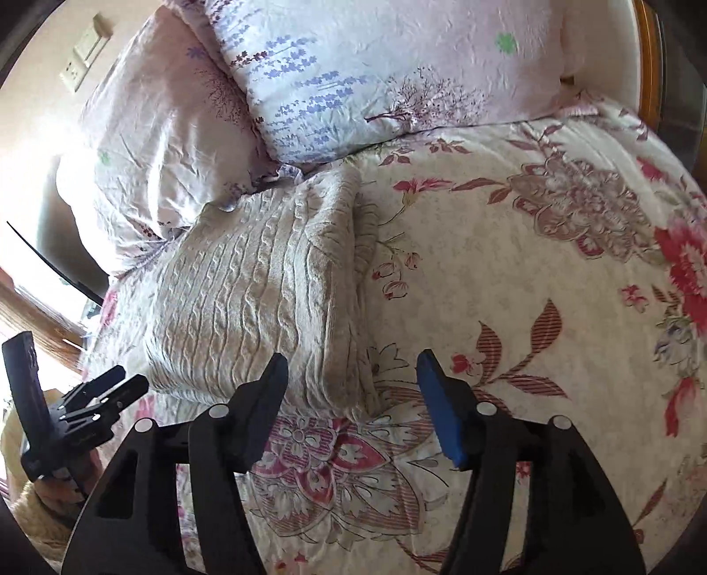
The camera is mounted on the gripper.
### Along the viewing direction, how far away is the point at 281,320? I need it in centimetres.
~14.6 centimetres

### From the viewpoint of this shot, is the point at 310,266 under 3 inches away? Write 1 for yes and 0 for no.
0

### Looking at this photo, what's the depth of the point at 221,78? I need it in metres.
~0.234 metres

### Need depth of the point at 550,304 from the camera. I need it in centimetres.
~13.5 centimetres

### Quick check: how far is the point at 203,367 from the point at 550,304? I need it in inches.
~8.7 inches

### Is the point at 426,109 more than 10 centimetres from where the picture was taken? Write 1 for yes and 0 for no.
1

